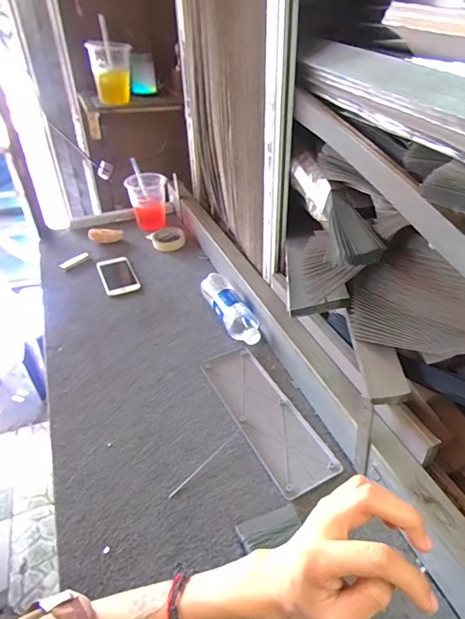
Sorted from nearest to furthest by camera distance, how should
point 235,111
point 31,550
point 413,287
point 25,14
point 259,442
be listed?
point 413,287 < point 259,442 < point 235,111 < point 25,14 < point 31,550

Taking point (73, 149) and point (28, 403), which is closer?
point (73, 149)

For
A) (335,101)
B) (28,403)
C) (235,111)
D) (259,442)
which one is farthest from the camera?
(28,403)

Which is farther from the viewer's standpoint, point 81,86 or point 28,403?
point 28,403

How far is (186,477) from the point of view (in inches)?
23.73

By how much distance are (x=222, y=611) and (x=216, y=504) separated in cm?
28.5

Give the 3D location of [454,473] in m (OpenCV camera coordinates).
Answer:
(0.294, 0.218, 0.544)

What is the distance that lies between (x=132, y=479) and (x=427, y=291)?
477mm

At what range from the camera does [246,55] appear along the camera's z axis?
2.282 feet

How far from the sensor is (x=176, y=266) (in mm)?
1063

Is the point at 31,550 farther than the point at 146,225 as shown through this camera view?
Yes

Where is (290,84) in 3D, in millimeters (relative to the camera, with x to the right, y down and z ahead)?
(87, -337, 612)

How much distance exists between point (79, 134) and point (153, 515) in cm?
134.7

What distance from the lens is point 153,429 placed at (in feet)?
2.212

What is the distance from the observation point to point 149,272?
1.064 metres

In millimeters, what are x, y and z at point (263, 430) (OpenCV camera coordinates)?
(50, 195, 659)

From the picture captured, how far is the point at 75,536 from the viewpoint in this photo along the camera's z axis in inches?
21.32

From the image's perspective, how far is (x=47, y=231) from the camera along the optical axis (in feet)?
4.088

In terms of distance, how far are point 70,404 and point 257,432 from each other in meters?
0.336

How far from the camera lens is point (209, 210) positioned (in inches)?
46.36

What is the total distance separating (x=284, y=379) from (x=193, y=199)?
2.365 feet

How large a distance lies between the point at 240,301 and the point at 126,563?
517 mm

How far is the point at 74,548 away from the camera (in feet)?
1.738
